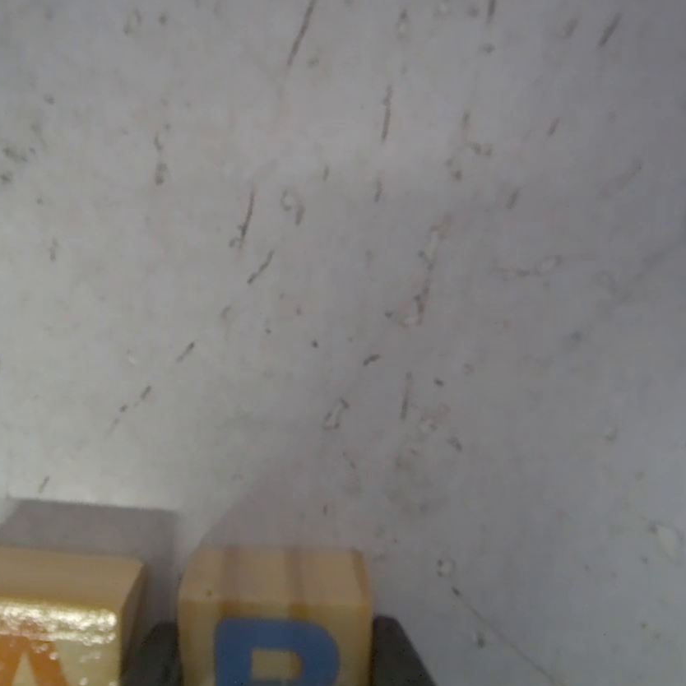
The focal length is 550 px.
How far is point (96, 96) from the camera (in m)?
0.088
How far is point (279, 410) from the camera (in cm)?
9.4
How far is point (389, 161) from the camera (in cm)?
8.7
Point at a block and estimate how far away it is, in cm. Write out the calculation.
Pixel: (271, 609)
Endpoints: (182, 660), (368, 668)
Apparent size = √((368 − 182)² + (668 − 660)²) = 186 px
True size ≈ 2.8 cm
Distance = focal length × true size ÷ apparent size = 550 × 2.8 ÷ 186 = 8.3 cm
